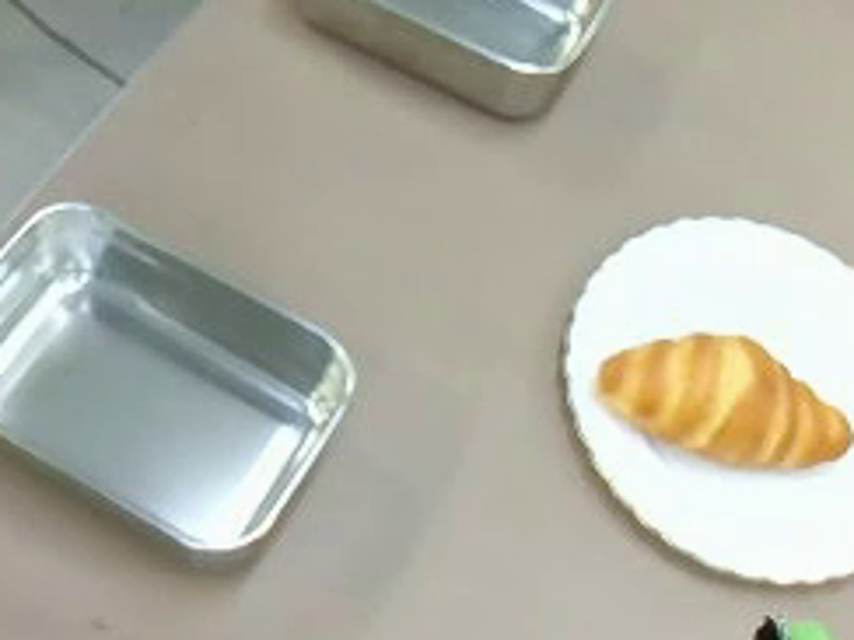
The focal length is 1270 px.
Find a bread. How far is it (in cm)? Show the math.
Position in the image: (712, 393)
Edge pixels: (726, 337), (726, 463)
Size in pixels = 463 - 337 = 126 px
Physical size ~ 6.6 cm
Distance = focal length * physical size / size in pixels = 1270 * 6.6 / 126 = 66.5 cm
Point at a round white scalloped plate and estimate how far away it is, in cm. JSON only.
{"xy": [764, 285], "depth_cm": 69.9}
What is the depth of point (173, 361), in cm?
64.7
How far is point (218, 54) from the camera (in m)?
0.759
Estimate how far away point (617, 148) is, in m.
0.753
